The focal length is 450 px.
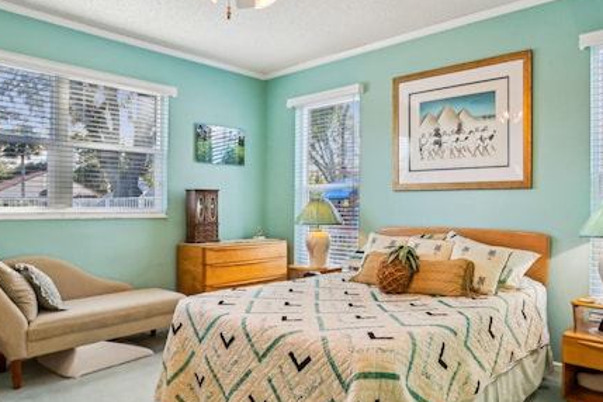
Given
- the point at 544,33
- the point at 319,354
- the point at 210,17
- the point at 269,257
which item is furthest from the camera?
the point at 269,257

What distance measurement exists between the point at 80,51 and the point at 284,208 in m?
2.42

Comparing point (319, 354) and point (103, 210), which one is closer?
point (319, 354)

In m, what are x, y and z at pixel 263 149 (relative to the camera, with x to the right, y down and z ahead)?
(-0.43, -0.60, 5.38)

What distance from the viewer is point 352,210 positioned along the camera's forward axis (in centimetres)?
448

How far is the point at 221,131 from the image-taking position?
498 cm

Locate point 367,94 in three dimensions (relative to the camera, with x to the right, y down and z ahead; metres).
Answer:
(0.64, -1.02, 4.31)

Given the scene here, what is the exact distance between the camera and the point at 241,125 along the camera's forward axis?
17.0 feet

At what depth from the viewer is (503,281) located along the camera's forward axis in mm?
2873

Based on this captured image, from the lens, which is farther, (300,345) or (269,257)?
(269,257)

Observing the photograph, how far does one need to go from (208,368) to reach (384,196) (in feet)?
7.88

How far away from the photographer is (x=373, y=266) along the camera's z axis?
3221 mm

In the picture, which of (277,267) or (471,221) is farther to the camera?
(277,267)

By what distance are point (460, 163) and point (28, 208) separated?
3471mm

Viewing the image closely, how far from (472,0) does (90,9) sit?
9.57ft

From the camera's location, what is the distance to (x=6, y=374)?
3426 mm

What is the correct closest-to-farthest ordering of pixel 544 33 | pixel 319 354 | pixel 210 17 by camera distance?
1. pixel 319 354
2. pixel 544 33
3. pixel 210 17

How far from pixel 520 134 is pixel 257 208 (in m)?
3.04

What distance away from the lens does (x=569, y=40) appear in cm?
301

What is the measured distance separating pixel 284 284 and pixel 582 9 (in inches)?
109

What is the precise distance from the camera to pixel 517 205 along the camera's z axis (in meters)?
3.27

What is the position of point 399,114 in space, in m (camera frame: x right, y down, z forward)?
(0.89, -0.78, 4.03)

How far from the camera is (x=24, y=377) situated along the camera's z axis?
10.9ft
